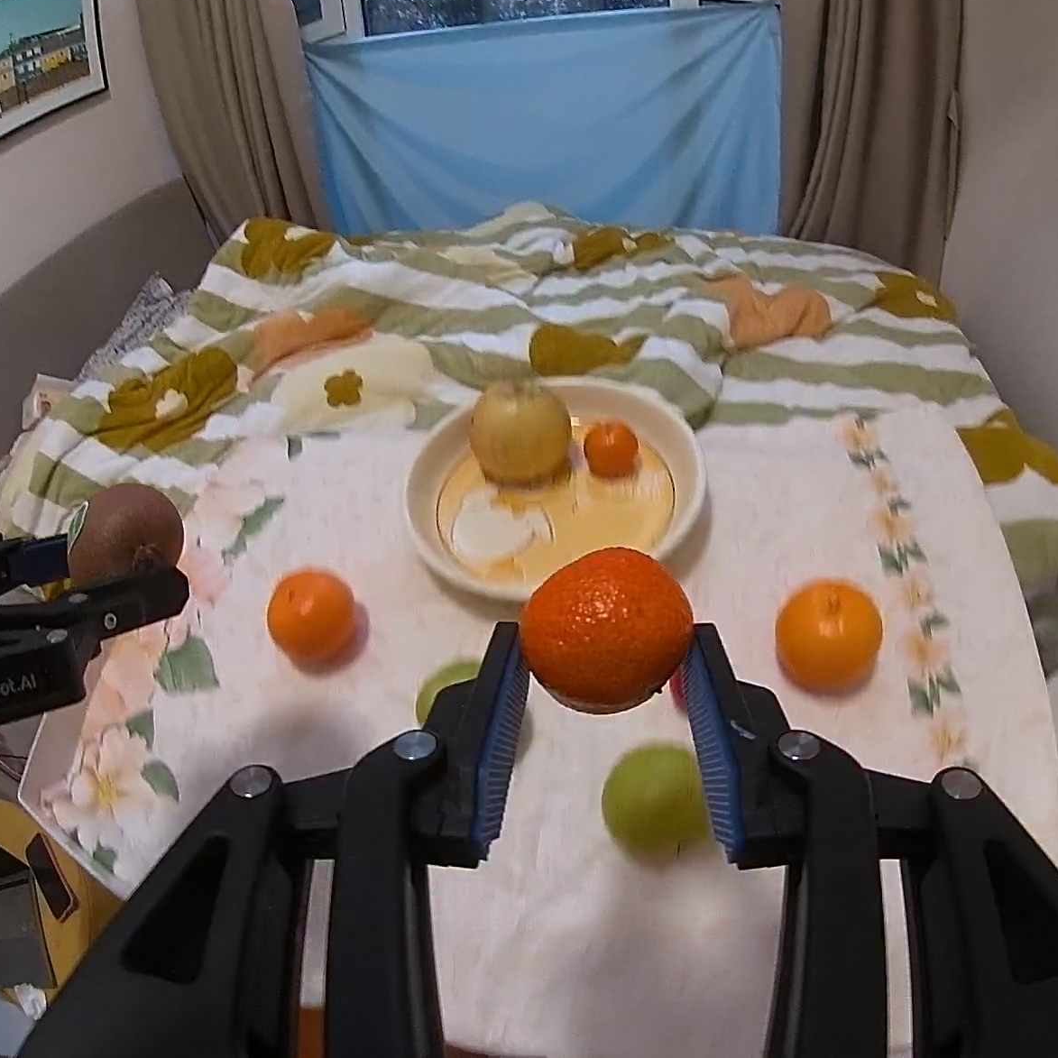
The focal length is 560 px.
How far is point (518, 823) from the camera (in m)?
0.238
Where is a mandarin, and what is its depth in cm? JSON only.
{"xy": [608, 624], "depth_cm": 10.4}
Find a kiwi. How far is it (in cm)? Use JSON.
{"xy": [127, 530], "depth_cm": 13.8}
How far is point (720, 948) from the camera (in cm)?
18.8
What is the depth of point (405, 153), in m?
1.317
